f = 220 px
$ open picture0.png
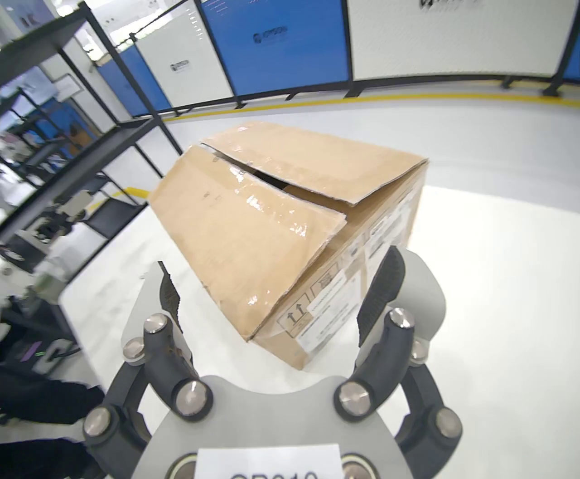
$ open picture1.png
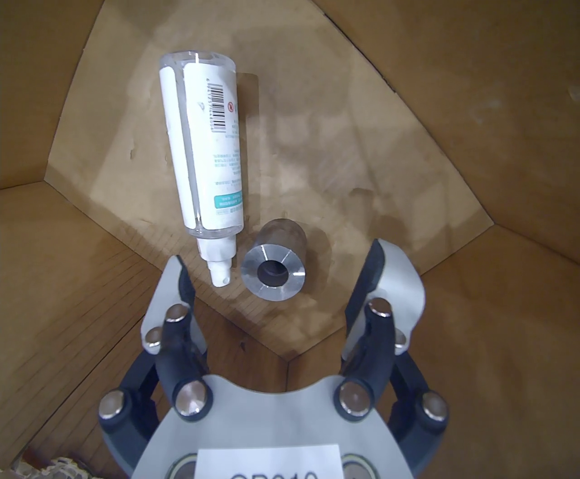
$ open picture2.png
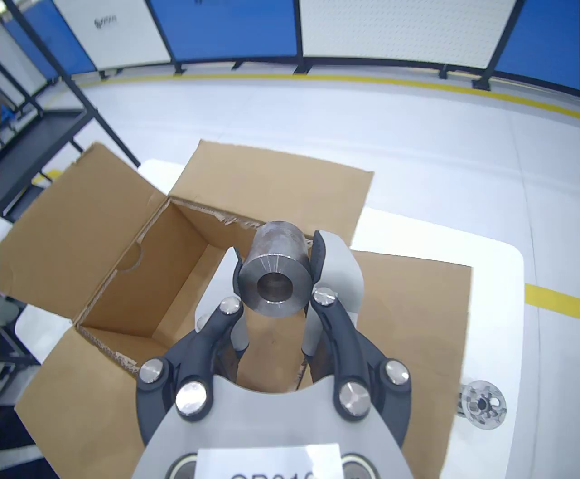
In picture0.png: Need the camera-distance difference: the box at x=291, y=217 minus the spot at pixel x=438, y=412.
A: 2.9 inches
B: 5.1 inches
B
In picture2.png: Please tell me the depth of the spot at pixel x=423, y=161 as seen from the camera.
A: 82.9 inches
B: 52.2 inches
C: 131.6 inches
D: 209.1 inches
B
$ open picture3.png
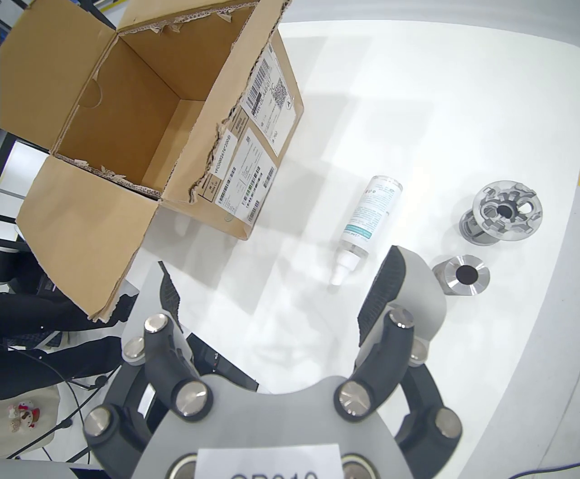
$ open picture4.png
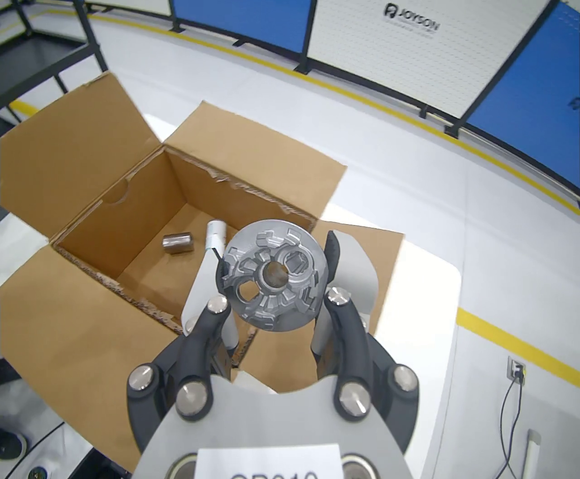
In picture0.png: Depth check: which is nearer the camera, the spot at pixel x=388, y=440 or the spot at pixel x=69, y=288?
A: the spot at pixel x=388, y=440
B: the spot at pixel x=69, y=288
A
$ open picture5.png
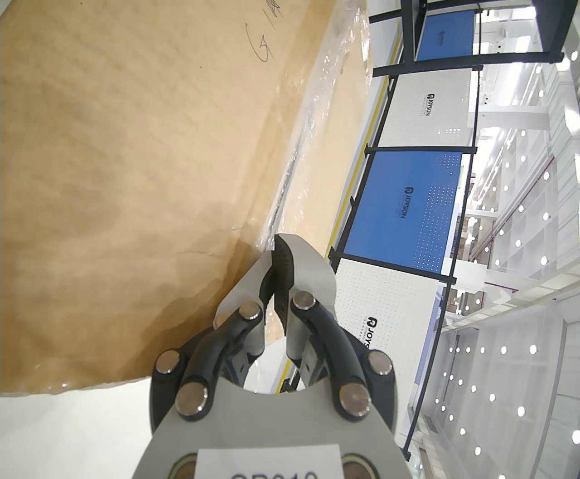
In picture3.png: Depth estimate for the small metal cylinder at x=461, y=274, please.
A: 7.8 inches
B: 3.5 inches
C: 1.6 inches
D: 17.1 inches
A
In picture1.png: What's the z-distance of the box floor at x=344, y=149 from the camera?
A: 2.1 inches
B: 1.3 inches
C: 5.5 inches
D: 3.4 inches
C
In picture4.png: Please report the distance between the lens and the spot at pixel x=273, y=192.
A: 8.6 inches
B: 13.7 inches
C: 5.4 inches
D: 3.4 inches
B
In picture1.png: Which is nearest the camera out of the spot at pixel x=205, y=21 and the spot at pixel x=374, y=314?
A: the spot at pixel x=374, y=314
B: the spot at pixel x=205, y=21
A
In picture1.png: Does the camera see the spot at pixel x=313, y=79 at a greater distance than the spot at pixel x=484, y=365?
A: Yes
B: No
A
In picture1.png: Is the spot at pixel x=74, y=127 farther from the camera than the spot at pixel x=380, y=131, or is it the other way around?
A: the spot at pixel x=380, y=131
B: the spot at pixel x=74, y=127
B
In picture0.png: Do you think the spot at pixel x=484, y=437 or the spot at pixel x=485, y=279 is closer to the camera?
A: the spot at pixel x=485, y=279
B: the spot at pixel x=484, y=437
B
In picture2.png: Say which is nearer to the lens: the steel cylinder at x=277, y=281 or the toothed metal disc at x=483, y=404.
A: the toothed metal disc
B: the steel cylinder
B
